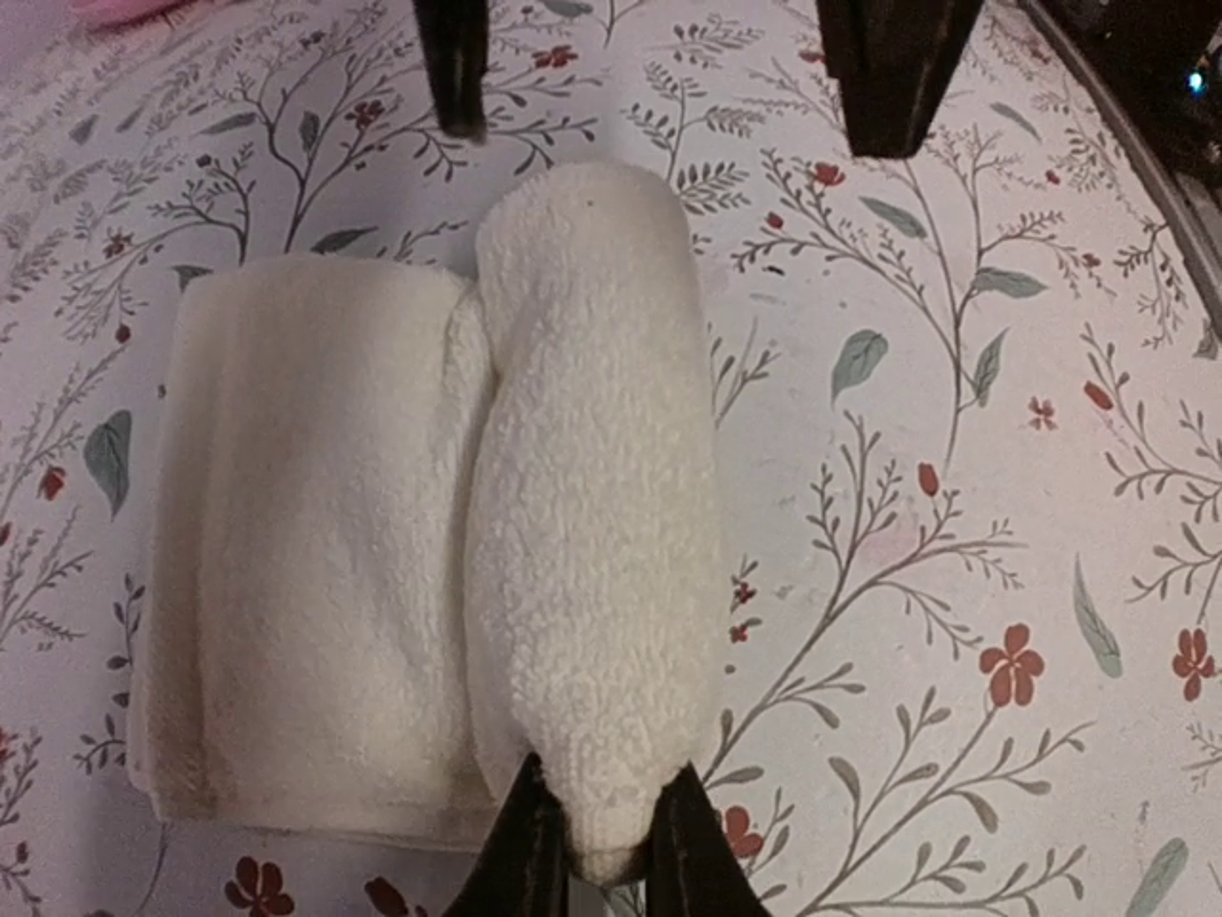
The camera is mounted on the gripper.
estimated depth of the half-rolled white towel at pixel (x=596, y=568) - 0.090 metres.
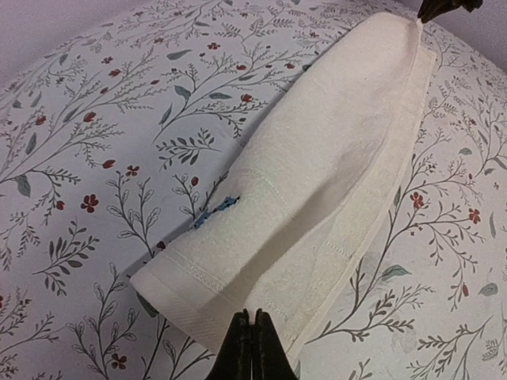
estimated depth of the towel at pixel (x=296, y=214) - 0.187 metres.
